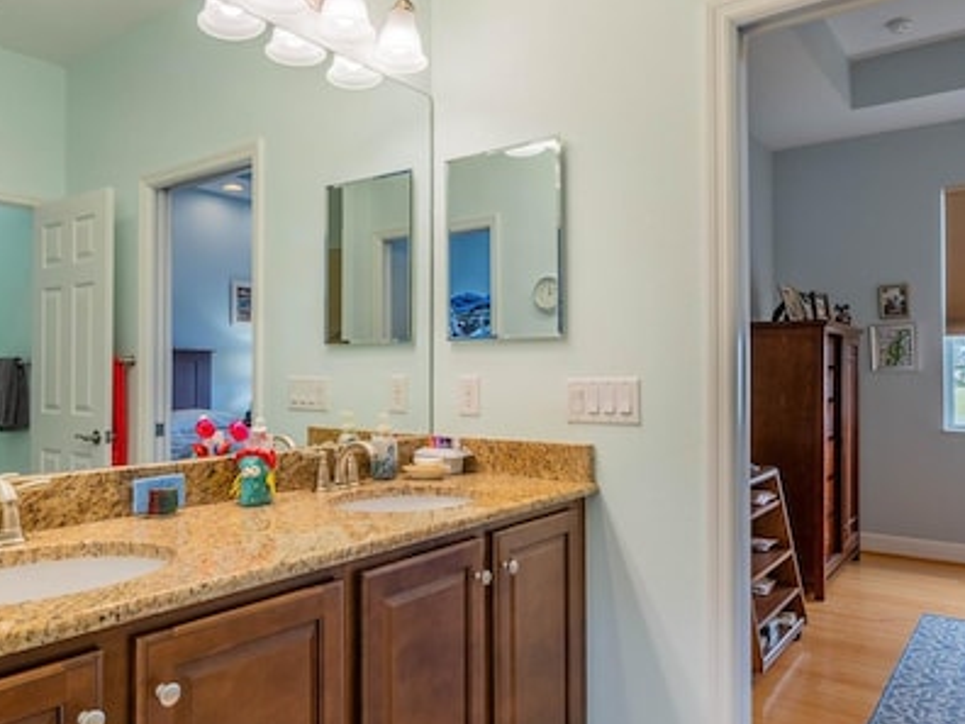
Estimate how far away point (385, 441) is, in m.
2.158
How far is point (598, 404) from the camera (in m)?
1.998
